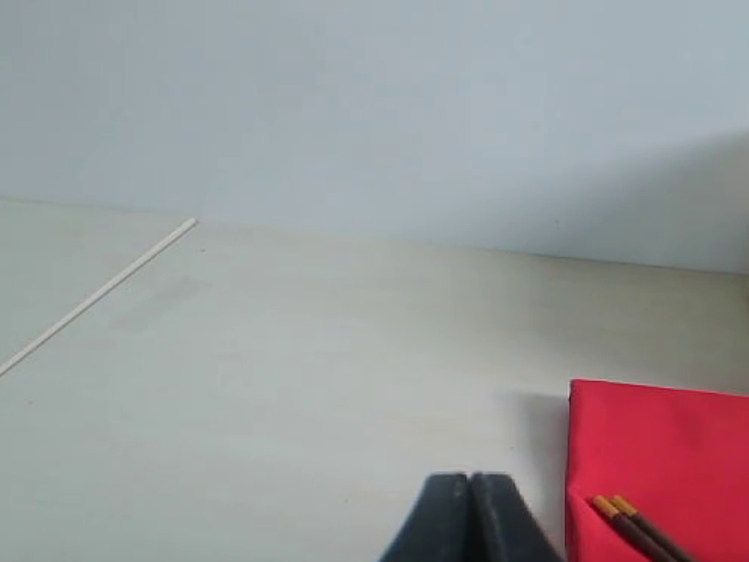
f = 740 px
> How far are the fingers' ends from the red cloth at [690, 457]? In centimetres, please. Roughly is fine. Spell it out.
Thirty-two centimetres.
